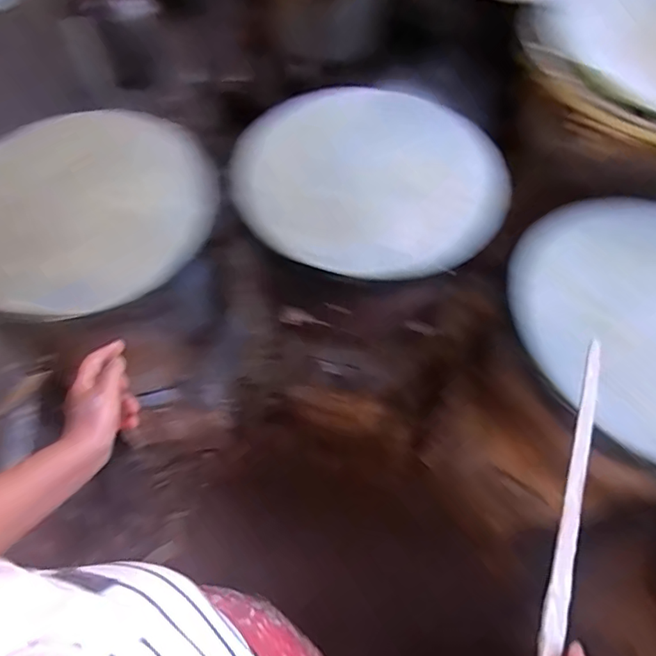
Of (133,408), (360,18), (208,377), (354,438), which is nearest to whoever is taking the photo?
(133,408)

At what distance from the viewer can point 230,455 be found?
52.01 inches

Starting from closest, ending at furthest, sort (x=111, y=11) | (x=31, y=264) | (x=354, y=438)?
1. (x=31, y=264)
2. (x=354, y=438)
3. (x=111, y=11)

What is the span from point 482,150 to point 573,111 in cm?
14.0

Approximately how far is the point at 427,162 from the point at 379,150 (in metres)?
0.073

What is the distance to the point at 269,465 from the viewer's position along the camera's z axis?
132.4 cm

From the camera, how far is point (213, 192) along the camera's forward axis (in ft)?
2.325

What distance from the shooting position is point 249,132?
0.769 meters

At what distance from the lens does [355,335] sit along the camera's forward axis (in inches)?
31.75

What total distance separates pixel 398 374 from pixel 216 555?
0.708 m

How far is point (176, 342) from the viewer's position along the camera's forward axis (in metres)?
0.829

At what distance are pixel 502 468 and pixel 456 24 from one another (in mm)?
1538

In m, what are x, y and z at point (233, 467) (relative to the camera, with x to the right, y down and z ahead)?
(-0.258, 0.381, 1.321)

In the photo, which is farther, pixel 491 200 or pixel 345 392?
pixel 345 392

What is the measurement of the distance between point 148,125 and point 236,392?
0.732 metres

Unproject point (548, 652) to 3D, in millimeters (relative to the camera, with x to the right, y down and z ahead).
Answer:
(170, 251, 381)

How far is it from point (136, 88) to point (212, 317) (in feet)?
5.567

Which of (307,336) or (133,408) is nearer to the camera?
(133,408)

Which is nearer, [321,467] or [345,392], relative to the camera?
[345,392]

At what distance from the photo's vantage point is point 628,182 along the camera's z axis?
0.890 m

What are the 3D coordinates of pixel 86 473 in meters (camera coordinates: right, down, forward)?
(-0.229, 0.138, 0.457)

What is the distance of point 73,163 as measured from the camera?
68.8 cm

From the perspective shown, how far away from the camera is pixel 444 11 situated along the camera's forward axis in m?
1.615
